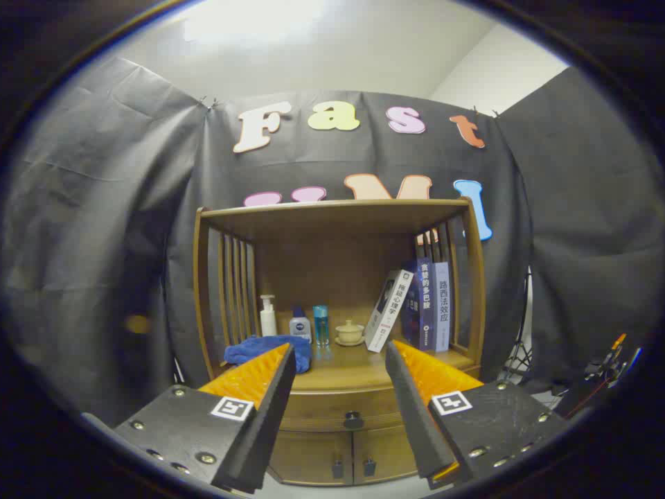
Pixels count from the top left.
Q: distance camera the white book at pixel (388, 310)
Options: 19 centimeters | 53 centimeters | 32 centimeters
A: 53 centimeters
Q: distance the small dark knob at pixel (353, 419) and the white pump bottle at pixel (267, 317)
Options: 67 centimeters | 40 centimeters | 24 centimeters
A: 40 centimeters
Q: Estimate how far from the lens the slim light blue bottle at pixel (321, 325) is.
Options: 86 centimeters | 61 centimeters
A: 61 centimeters
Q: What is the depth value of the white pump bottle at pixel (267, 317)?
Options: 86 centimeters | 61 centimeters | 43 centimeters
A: 61 centimeters
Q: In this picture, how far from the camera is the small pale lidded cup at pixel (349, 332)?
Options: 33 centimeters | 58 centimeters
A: 58 centimeters
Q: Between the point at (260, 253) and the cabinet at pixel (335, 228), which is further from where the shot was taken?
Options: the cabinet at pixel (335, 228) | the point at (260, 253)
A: the point at (260, 253)
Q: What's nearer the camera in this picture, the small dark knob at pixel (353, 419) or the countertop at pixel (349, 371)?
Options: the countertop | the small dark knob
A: the small dark knob
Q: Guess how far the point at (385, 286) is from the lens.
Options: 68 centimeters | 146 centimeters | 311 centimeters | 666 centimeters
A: 68 centimeters
